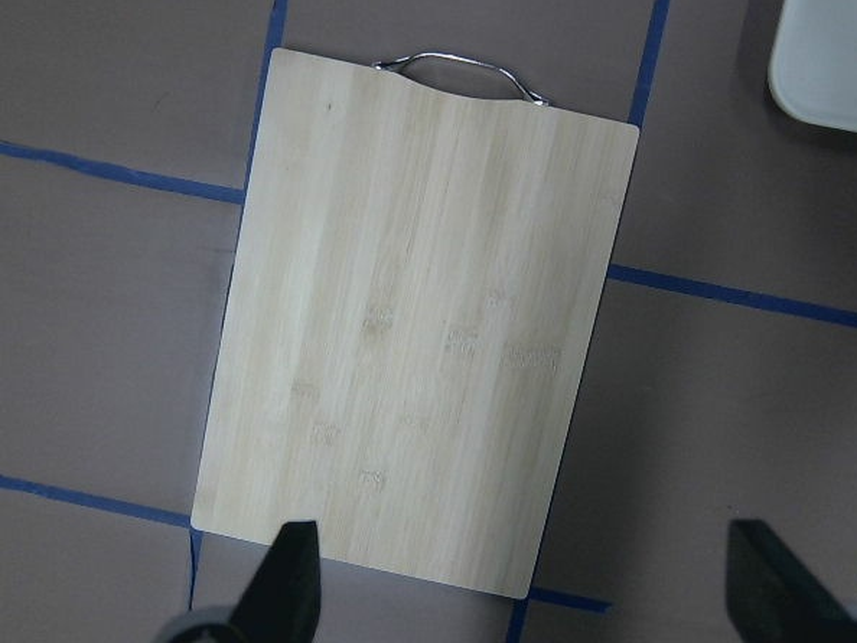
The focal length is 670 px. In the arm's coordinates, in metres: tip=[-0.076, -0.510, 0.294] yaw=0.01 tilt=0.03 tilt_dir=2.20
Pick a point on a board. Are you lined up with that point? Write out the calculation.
Board: pixel (427, 231)
Spot straight below the gripper: (495, 348)
Error right in the image ≈ -0.043 m
Error up in the image ≈ 0.078 m
Image right, in the arm's axes = (cos(yaw), sin(yaw)) = (cos(0.01), sin(0.01)) = (1.000, 0.010)
Image up, in the arm's axes = (-sin(yaw), cos(yaw)) = (-0.010, 1.000)
Move = error right × image right + error up × image up = -0.043 × (1.000, 0.010) + 0.078 × (-0.010, 1.000) = (-0.044, 0.078) m
Target = tip + move = (-0.076, -0.510) + (-0.044, 0.078) = (-0.120, -0.432) m
Distance to move = √((-0.044)² + 0.078²) = 0.090 m
Lined up (within 0.02 m)? 0.090 ≥ 0.02, so no
